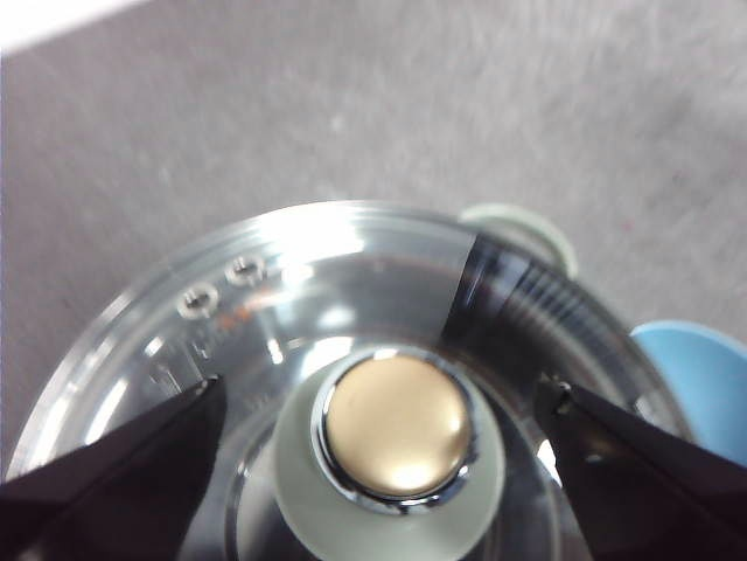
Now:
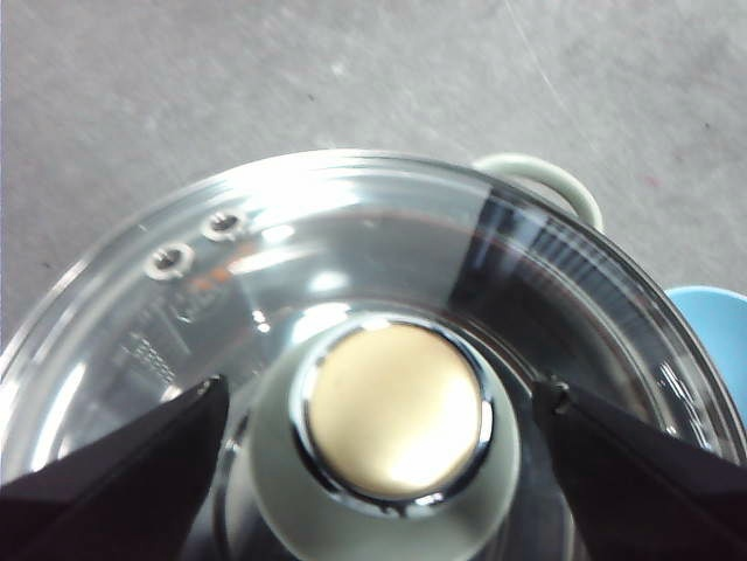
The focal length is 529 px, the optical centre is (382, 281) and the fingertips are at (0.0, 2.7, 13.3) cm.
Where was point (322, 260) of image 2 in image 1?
[330, 299]
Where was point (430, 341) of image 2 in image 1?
[426, 370]
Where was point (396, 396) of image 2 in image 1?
[399, 414]
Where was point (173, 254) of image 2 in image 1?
[202, 295]
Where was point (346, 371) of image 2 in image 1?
[357, 392]
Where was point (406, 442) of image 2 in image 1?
[408, 452]
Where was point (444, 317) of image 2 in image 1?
[437, 350]
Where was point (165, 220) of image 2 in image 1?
[191, 264]
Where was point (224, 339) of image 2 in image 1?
[239, 369]
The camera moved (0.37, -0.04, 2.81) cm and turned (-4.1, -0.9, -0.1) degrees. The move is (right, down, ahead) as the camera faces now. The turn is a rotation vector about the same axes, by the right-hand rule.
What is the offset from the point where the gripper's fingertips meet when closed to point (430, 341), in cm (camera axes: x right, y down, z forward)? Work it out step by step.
In image 1: (426, 370)
Lens distortion: small, but the point shifts too little to triangulate reliably
Estimated depth ≈ 12.9 cm
Right of the camera = (x - centre x) · depth / focal length = (430 - 382) · 12.9 / 529 = 1.2 cm
Down from the camera = (y - centre y) · depth / focal length = (341 - 281) · 12.9 / 529 = 1.5 cm
Offset = (right, down, depth) - fingertips = (1.2, 1.5, 12.9) - (0.0, 2.7, 13.3) = (1.2, -1.2, -0.4) cm
Between the fingers? maybe
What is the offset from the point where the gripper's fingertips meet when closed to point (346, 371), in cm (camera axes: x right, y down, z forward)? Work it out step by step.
In image 1: (357, 392)
Lens distortion: small
With the camera's turn undone = (357, 392) rotated by (4.1, 0.9, 0.1) degrees = (365, 353)
Parallax in x = 365 - 346 = 19 px
Pixels from centre = 365 - 382 = -17 px
Depth = (focal length · move right - pixels from centre · move ahead) / parallax = (529 · 0.37 - (-17) · 2.81) / 19 = (195.73 - (-47.77)) / 19 = 243.5 / 19 = 12.8 cm
Right of the camera = (x - centre x) · depth / focal length = (346 - 382) · 12.8 / 529 = -0.9 cm
Down from the camera = (y - centre y) · depth / focal length = (371 - 281) · 12.8 / 529 = 2.2 cm
Offset = (right, down, depth) - fingertips = (-0.9, 2.2, 12.8) - (0.0, 2.7, 13.3) = (-0.9, -0.5, -0.5) cm
Between the fingers? yes
